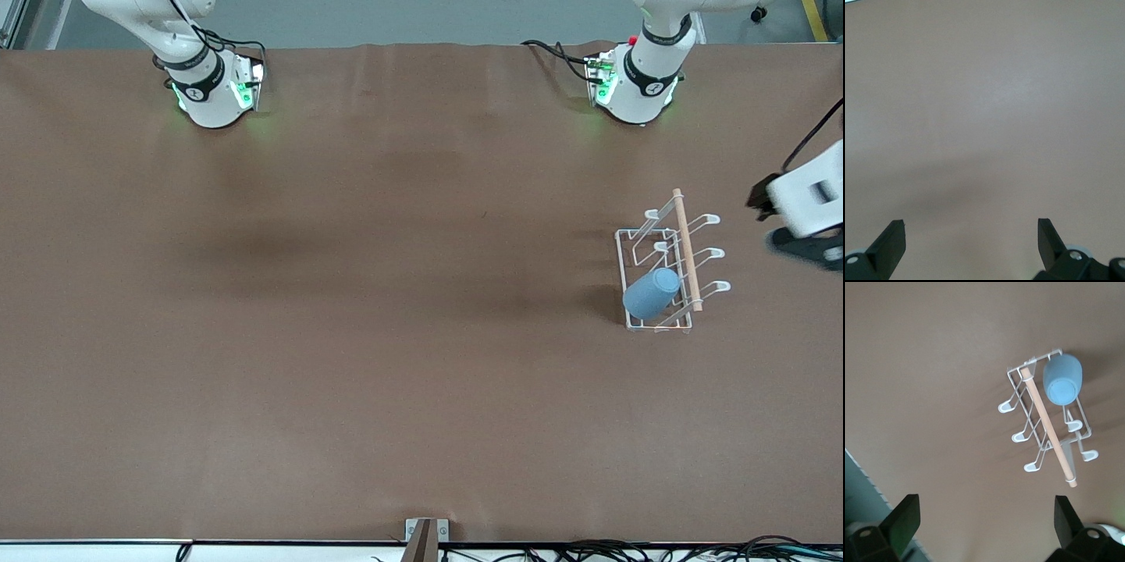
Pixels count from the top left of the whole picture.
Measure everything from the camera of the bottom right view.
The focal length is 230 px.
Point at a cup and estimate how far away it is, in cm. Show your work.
Pixel: (1063, 380)
Edge pixels: (1043, 379), (1081, 379)
Apparent span = 1081 - 1043 = 38 px
Real span ≈ 7.0 cm
Depth = focal length · real span / apparent span = 230 · 7.0 / 38 = 42.4 cm
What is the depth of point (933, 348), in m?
0.571
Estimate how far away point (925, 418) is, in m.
0.657
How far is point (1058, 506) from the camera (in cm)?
13.9
